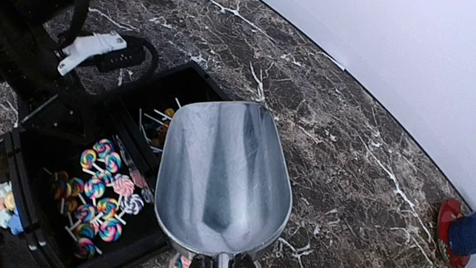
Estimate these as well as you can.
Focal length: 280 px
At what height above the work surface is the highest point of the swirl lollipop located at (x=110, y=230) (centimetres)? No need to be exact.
3 centimetres
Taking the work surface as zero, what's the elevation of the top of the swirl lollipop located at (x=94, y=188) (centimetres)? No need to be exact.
3 centimetres
